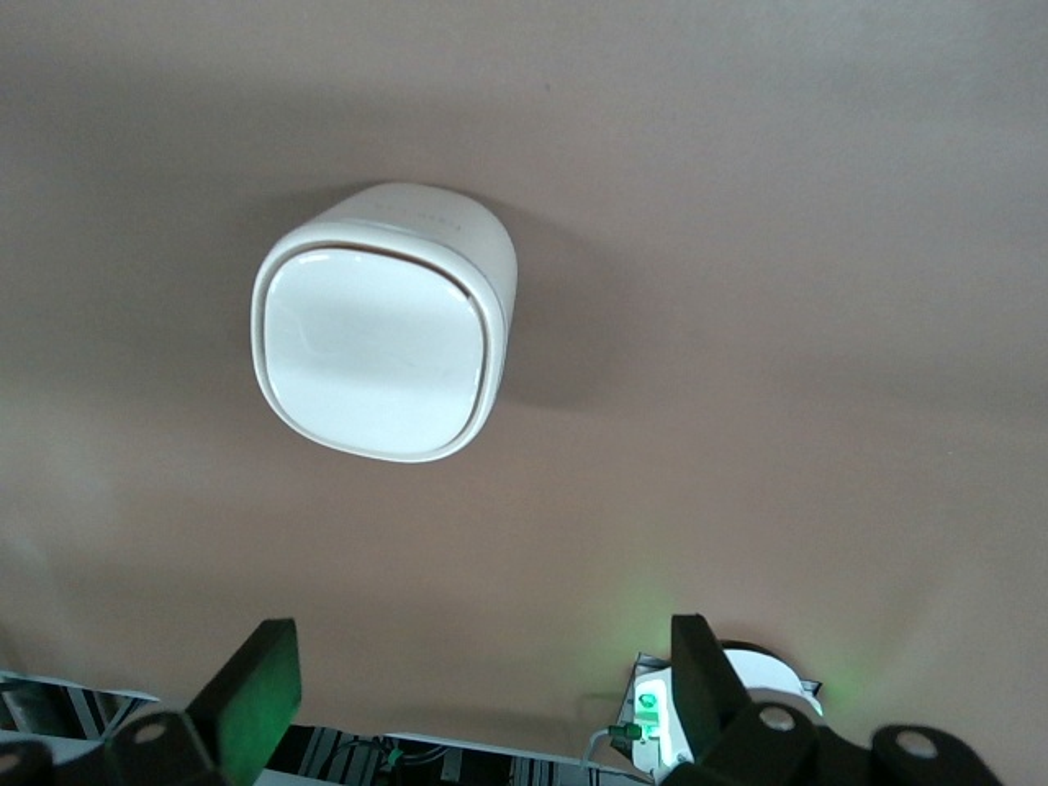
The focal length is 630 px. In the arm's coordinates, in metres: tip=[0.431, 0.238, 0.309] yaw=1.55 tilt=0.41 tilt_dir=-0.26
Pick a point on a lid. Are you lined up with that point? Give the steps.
Lid: pixel (377, 359)
Going straight down, the gripper lands at: (563, 241)
Error right in the image ≈ -0.086 m
Error up in the image ≈ -0.020 m
Image right, in the arm's axes = (cos(yaw), sin(yaw)) = (cos(1.55), sin(1.55)) = (0.021, 1.000)
Image up, in the arm's axes = (-sin(yaw), cos(yaw)) = (-1.000, 0.021)
Move = error right × image right + error up × image up = -0.086 × (0.021, 1.000) + (-0.020) × (-1.000, 0.021) = (0.018, -0.086) m
New position = tip + move = (0.431, 0.238) + (0.018, -0.086) = (0.449, 0.152) m
Distance to move = √(0.018² + (-0.086)²) = 0.088 m
Lined up (within 0.02 m)? 0.088 ≥ 0.02, so no
